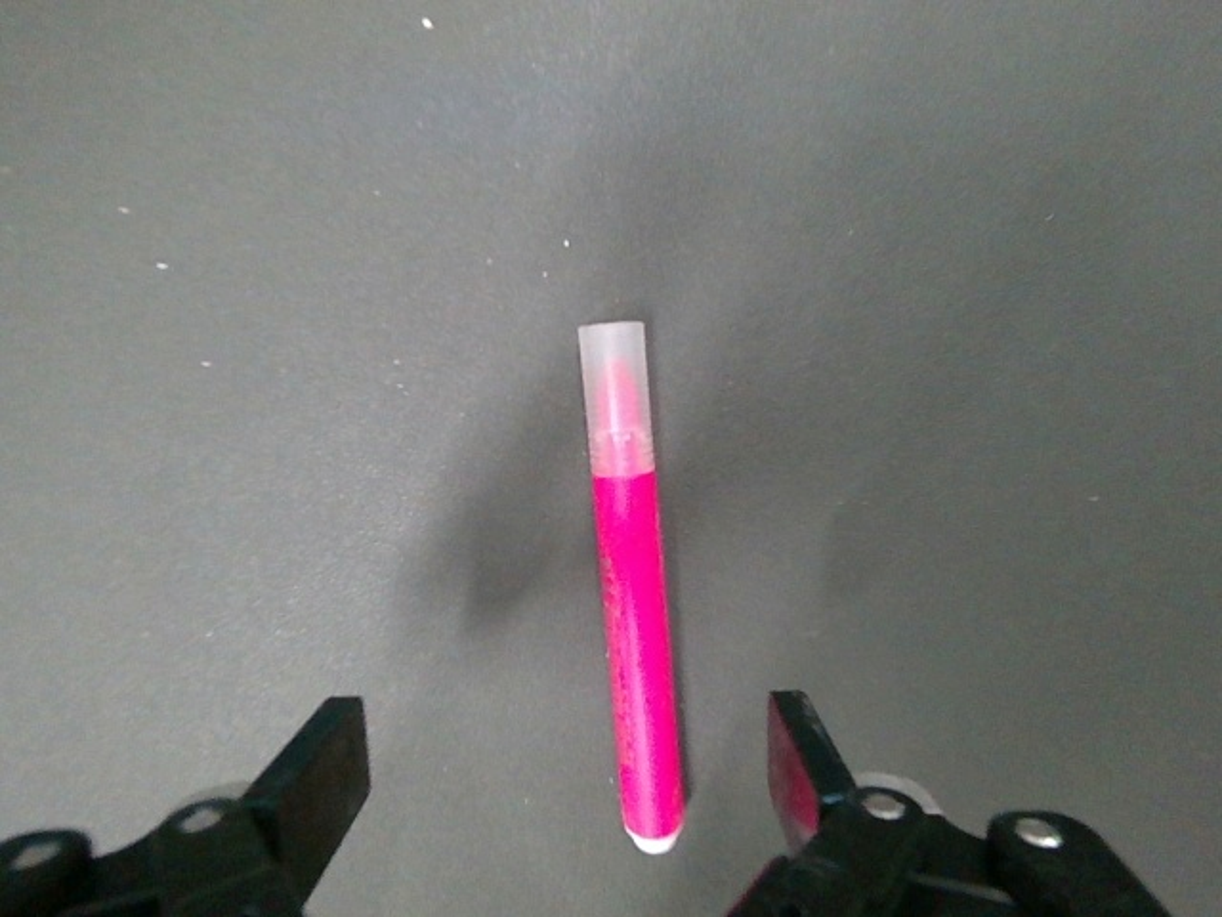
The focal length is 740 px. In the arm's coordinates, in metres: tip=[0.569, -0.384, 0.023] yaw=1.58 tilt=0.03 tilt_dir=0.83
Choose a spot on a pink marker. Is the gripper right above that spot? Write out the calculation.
Pink marker: pixel (613, 348)
Where the gripper would land: (575, 690)
Gap right in the picture ≈ 0.013 m
Gap up in the picture ≈ 0.088 m
Picture right, in the arm's axes = (cos(yaw), sin(yaw)) = (cos(1.58), sin(1.58)) = (-0.009, 1.000)
Picture up, in the arm's axes = (-sin(yaw), cos(yaw)) = (-1.000, -0.009)
Move = gap right × picture right + gap up × picture up = 0.013 × (-0.009, 1.000) + 0.088 × (-1.000, -0.009) = (-0.088, 0.012) m
New position = tip + move = (0.569, -0.384) + (-0.088, 0.012) = (0.481, -0.372) m
Distance to move = √((-0.088)² + 0.012²) = 0.089 m
Lined up (within 0.02 m)? 0.089 ≥ 0.02, so no
